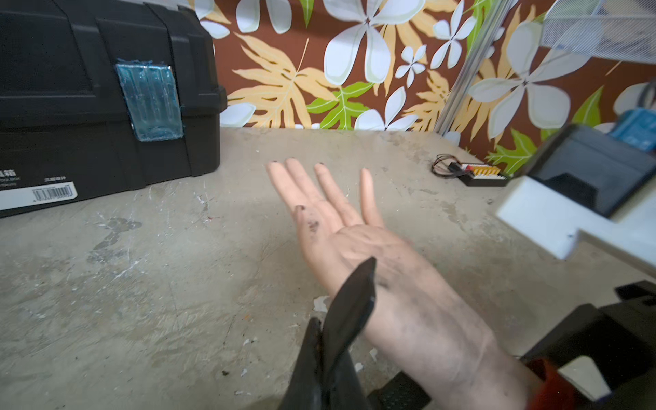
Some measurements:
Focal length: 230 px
Estimate how far from the lens the spot at (396, 202) is. [meters] Digits only.

0.394

In this picture, how far from the camera is the spot at (473, 86)? [meters] Digits only.

0.708

What depth would a depth sensor at the camera report for the spot at (101, 171)? [meters] Digits only.

0.254

Can you tell how far the spot at (396, 168) is from the camera? [meters] Digits only.

0.493

Give me the range from the camera to the spot at (495, 44). [meters] Digits only.

0.640

I'm wondering how far the spot at (396, 202) is from the spot at (137, 51). [meters] Digits only.

0.374

For this image, determine the depth of the spot at (275, 327). [meters] Digits only.

0.206

